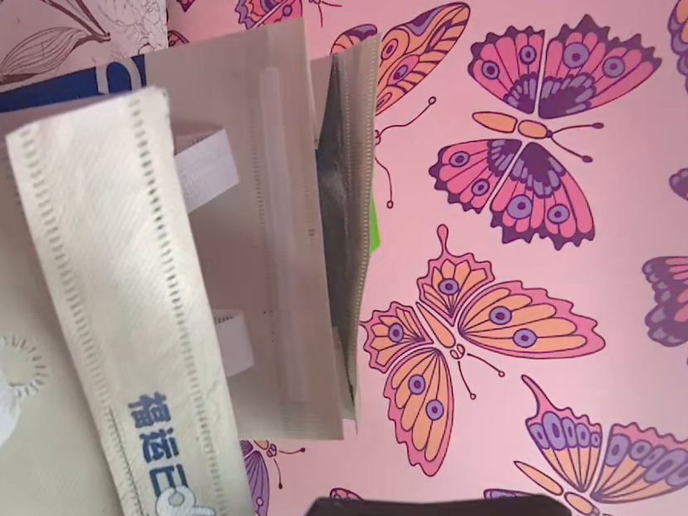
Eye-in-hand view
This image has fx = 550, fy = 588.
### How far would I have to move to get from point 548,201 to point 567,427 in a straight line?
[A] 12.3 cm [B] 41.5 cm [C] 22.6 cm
[C]

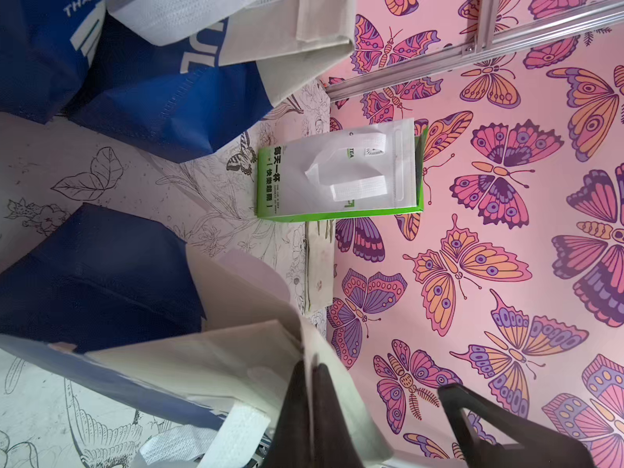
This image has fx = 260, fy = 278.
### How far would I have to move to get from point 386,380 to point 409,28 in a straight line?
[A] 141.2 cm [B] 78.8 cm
[B]

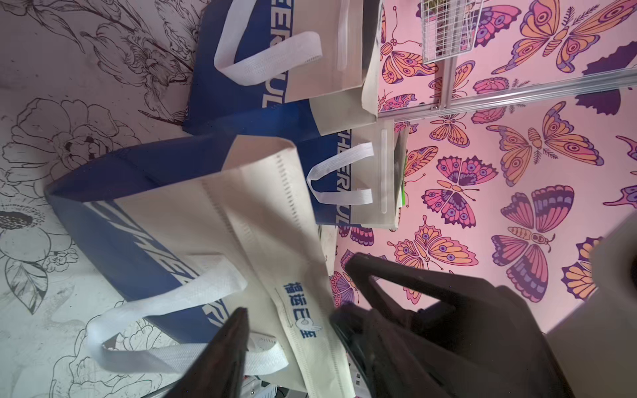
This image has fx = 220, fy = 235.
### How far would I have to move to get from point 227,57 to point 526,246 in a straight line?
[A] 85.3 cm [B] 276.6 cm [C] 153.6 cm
[A]

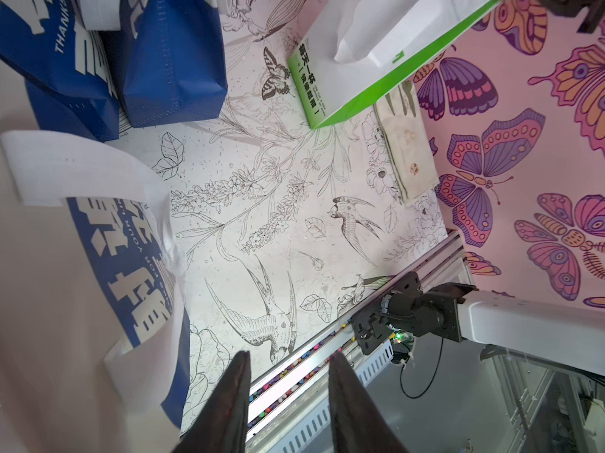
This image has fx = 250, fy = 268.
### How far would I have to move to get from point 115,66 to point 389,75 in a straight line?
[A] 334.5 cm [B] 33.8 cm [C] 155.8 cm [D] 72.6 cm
[B]

